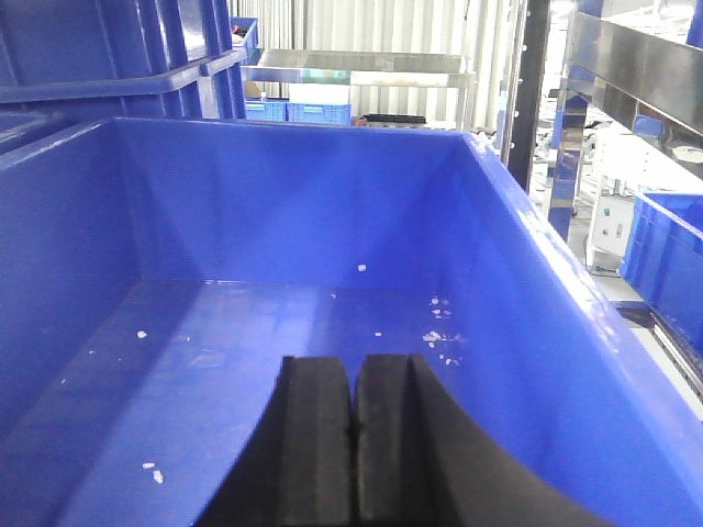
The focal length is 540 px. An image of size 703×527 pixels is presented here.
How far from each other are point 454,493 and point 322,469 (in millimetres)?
19

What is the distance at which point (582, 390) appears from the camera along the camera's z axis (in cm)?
20.0

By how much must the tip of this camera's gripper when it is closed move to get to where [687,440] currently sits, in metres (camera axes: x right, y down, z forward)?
(0.089, 0.022, 0.025)

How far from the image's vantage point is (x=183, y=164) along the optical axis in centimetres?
50.9

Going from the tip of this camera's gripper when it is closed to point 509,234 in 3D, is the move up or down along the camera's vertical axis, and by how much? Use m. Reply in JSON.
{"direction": "up", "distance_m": 0.036}

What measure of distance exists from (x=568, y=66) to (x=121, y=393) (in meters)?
0.733

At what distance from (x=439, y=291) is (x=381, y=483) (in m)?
0.459

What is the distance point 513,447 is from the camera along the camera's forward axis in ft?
0.938

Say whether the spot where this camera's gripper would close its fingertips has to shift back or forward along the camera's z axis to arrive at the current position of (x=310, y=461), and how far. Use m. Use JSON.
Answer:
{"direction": "back", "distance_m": 0.038}

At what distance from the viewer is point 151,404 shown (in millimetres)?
387

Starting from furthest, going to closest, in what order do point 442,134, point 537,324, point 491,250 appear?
point 442,134
point 491,250
point 537,324

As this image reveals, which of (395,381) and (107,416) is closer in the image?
(395,381)

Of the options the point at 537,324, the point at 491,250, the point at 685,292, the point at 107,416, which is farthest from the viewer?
the point at 685,292

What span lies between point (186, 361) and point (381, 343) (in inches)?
6.29

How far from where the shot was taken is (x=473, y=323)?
1.310 feet

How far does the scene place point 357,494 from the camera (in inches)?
3.01

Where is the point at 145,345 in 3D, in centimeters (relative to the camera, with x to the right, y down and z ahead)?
(-16.8, 8.2, 45.0)

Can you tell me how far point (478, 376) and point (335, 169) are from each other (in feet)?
0.751

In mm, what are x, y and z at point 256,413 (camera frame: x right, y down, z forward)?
(-66, 118, 383)

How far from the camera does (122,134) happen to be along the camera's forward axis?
49.9cm

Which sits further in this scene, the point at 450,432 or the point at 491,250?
the point at 491,250

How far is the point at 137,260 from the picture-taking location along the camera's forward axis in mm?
541

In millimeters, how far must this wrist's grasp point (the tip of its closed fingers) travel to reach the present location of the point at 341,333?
359

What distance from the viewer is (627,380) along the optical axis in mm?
170

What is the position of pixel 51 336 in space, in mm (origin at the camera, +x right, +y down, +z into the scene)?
(-219, 67, 402)

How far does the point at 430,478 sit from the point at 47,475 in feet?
1.082
